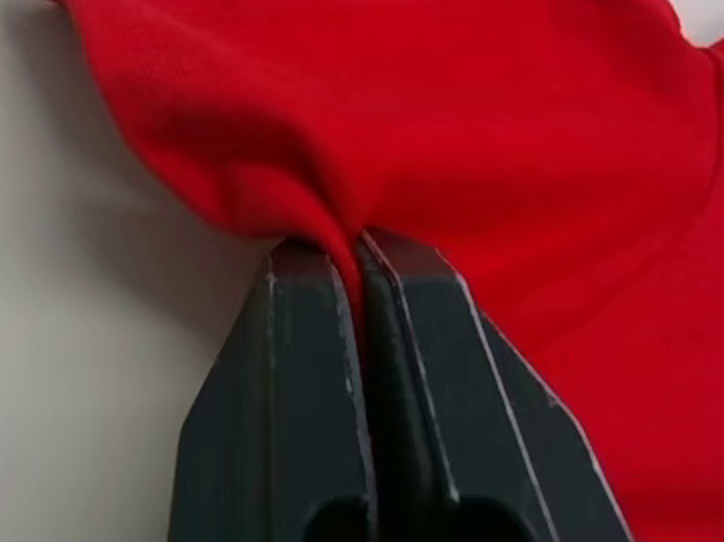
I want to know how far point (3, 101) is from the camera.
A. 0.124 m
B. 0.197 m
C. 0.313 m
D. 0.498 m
A.

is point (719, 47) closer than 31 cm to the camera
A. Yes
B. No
A.

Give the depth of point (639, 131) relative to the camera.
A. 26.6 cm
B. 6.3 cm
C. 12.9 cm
C.

